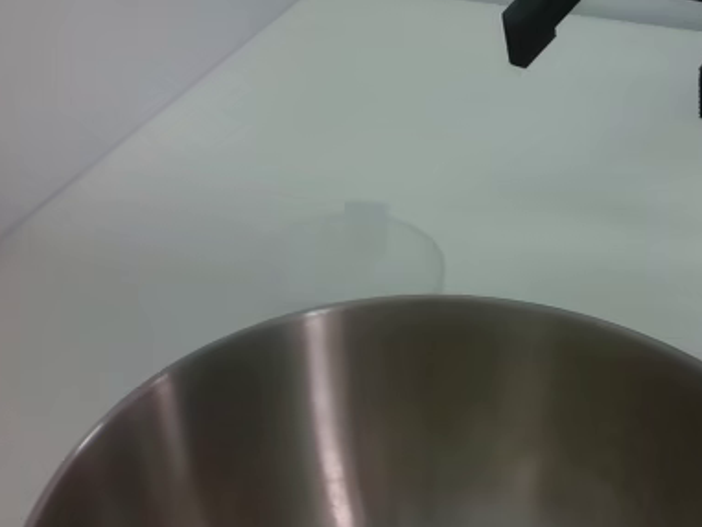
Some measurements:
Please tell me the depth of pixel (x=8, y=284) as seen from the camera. 21.1 inches
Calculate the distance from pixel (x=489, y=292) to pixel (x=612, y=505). 6.8 inches
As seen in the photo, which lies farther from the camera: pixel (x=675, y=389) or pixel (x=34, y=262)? pixel (x=34, y=262)
